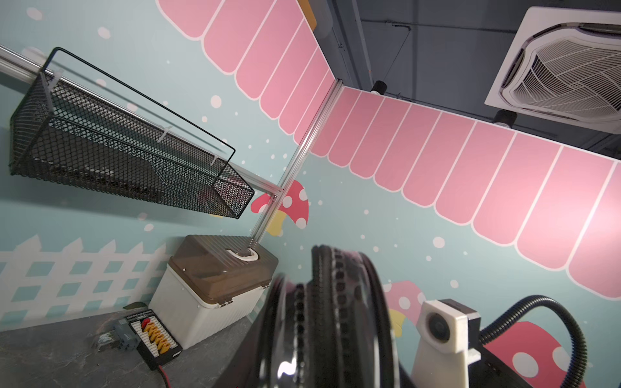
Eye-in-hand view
How far into the scene is the spot at pixel (410, 134), counting from the camera?
Maybe 0.769 metres.
The spot at pixel (62, 283) and the spot at pixel (567, 157): how much farther off is the second one?
Estimated 0.115 metres.
If you measured from the camera, would the spot at pixel (556, 216) or the spot at pixel (137, 32) be closer?
That would be the spot at pixel (137, 32).
